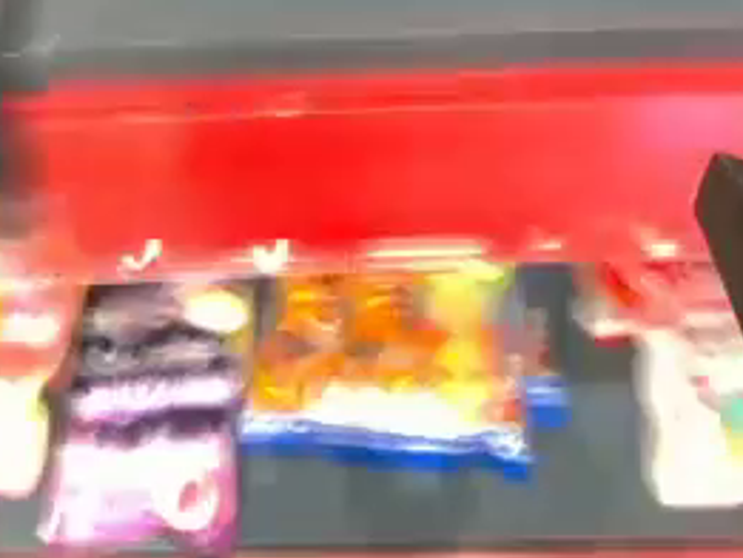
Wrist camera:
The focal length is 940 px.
Give the horizontal direction the purple packet has to move in to be centred in the image.
a. right
b. left
a.
is a 10 cm opening between the fingers wide enough for the purple packet?
a. Yes
b. No
a.
